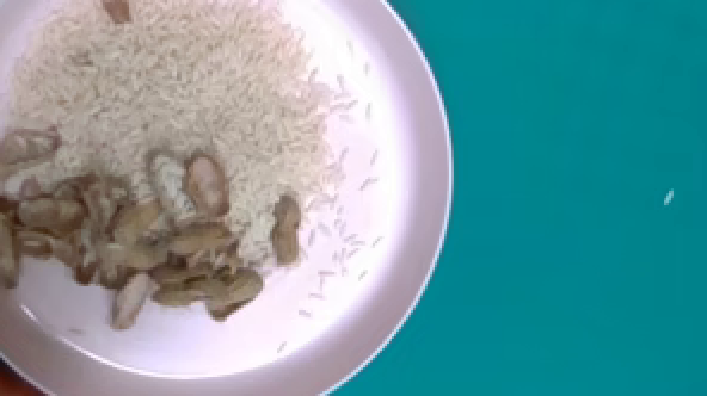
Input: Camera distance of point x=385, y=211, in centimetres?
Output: 30 cm.
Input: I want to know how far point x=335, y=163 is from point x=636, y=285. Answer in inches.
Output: 6 in.
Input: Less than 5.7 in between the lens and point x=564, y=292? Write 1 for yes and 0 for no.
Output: 0
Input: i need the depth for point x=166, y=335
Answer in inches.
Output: 12 in.
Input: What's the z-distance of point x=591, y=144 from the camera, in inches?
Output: 13 in.
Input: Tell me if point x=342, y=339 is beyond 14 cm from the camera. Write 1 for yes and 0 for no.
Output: 1
